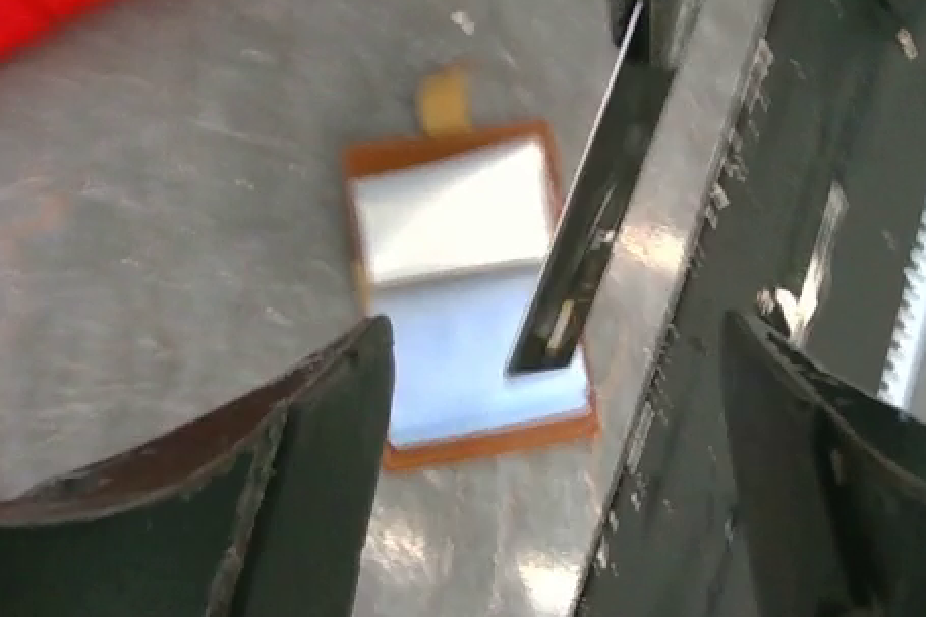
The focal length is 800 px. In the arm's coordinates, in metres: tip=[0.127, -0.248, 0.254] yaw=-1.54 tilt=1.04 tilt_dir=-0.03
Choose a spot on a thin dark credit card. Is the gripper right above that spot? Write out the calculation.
Thin dark credit card: pixel (591, 216)
Spot straight below the gripper: (509, 356)
Offset right in the image ≈ 0.008 m
Offset up in the image ≈ 0.023 m
Image right, in the arm's axes = (cos(yaw), sin(yaw)) = (cos(-1.54), sin(-1.54)) = (0.031, -1.000)
Image up, in the arm's axes = (-sin(yaw), cos(yaw)) = (1.000, 0.031)
Move = offset right × image right + offset up × image up = 0.008 × (0.031, -1.000) + 0.023 × (1.000, 0.031) = (0.023, -0.007) m
Goal = tip + move = (0.127, -0.248) + (0.023, -0.007) = (0.150, -0.255) m
Distance to move = √(0.023² + (-0.007)²) = 0.024 m
Lined up (within 0.02 m)? 0.024 ≥ 0.02, so no
